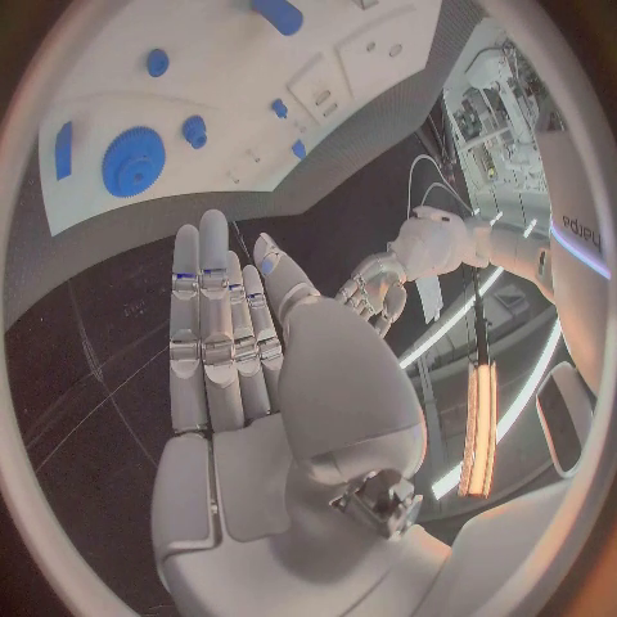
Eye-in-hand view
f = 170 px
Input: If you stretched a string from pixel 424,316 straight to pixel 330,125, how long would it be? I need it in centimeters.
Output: 122.3 centimeters
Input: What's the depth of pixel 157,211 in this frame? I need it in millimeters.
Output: 174 millimeters
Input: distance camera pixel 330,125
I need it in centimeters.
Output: 25.0 centimeters
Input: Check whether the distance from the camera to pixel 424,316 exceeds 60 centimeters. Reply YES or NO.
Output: YES
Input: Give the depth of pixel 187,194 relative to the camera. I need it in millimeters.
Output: 197 millimeters
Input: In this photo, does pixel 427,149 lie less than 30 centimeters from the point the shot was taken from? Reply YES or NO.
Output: NO
